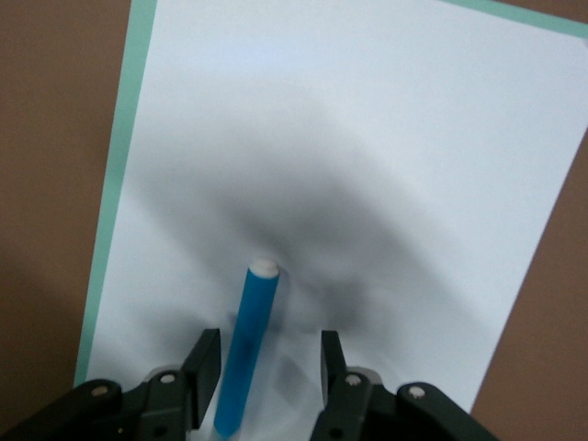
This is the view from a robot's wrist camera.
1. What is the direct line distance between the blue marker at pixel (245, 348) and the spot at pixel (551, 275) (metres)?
I'd say 0.160 m.
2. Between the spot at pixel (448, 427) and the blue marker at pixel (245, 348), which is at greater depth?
The blue marker at pixel (245, 348).
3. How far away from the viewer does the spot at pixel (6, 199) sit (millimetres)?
Roughly 189 mm.
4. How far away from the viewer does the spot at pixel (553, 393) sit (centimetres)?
Around 19.0 cm.
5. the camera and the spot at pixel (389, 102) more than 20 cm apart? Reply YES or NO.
NO.
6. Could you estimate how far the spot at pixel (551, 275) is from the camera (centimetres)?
Its depth is about 17.9 cm.
